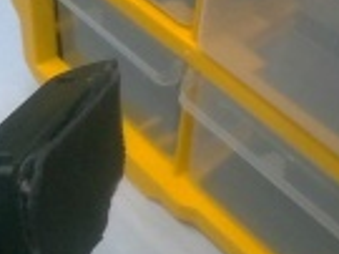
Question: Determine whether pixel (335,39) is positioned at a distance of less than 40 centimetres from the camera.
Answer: Yes

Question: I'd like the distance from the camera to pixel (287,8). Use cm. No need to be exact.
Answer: 19

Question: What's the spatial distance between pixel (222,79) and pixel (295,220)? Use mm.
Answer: 73

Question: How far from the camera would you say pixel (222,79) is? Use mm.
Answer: 233

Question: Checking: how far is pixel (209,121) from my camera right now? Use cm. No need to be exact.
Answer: 24

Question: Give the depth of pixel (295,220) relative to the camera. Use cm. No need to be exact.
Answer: 25

